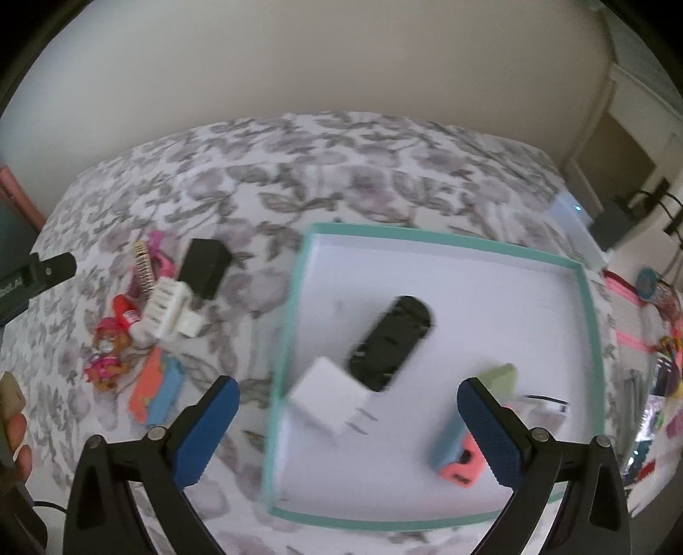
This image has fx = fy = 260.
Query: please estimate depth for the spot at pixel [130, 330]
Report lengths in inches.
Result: Maybe 7.5 in.
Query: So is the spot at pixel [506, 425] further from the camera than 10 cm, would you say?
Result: nope
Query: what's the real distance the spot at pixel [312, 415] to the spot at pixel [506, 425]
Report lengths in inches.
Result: approx 4.7 in
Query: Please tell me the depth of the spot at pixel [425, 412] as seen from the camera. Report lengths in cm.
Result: 17.7 cm or so.
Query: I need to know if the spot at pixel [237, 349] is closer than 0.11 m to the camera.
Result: nope
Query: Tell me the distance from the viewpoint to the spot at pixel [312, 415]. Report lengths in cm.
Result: Approximately 15.5 cm.
